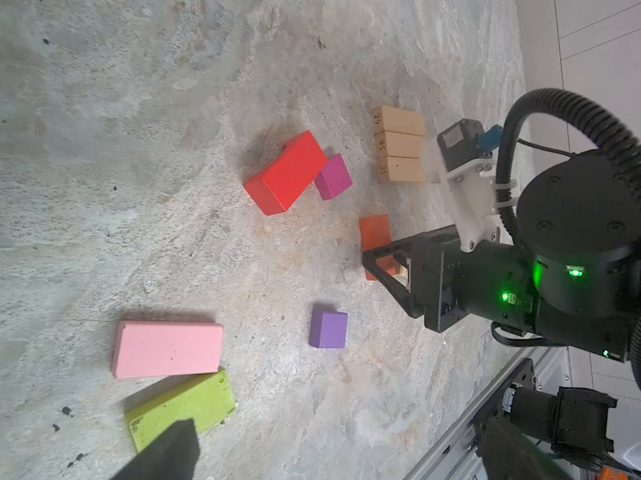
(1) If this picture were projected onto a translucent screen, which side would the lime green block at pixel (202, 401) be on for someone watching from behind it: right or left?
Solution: right
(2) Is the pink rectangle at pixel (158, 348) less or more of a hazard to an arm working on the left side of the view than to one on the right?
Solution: more
